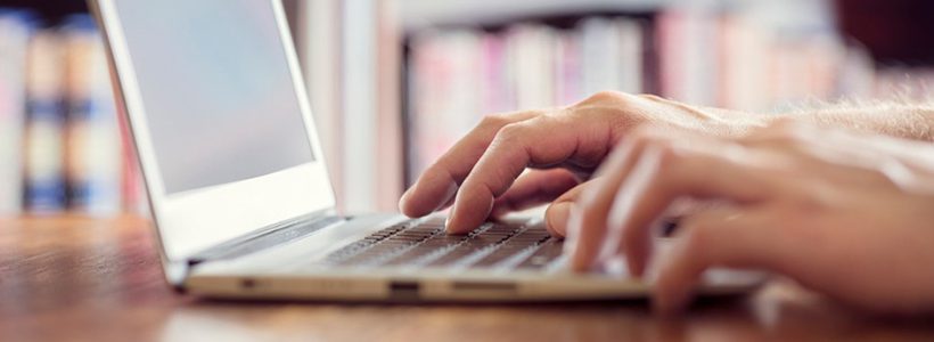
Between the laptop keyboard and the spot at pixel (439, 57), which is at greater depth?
The spot at pixel (439, 57)
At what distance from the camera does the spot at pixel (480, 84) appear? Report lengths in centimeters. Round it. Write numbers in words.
One hundred ninety-seven centimetres
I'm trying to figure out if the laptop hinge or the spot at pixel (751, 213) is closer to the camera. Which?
The spot at pixel (751, 213)
